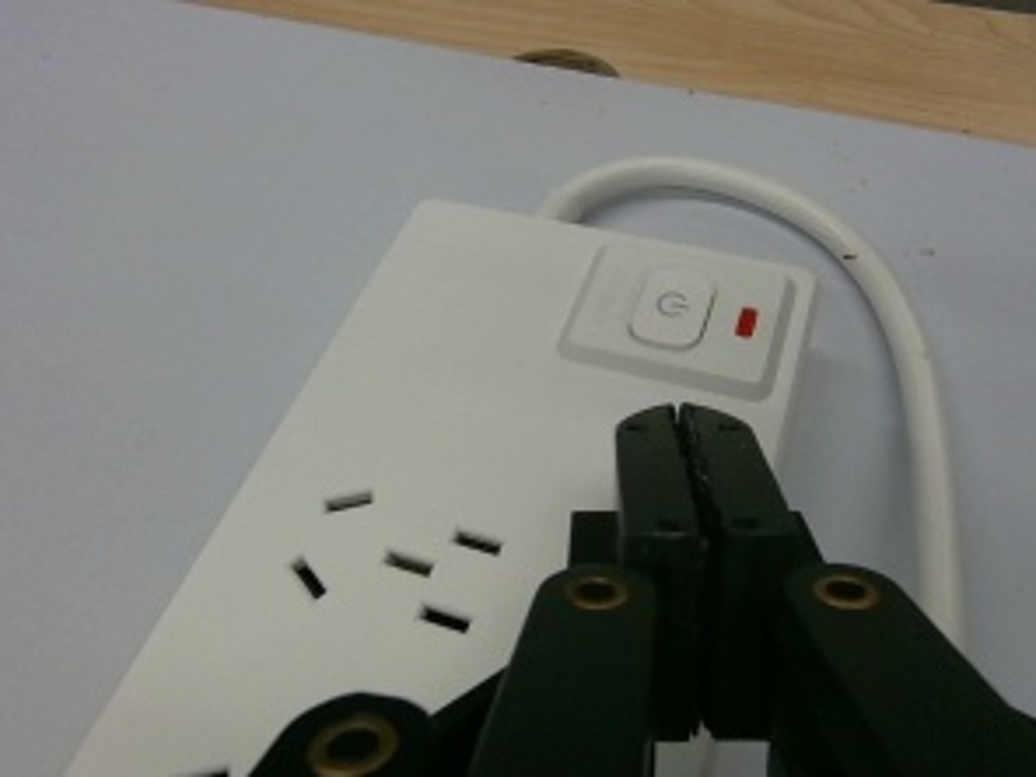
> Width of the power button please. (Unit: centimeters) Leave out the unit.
1.3
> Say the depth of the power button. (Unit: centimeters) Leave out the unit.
14.3
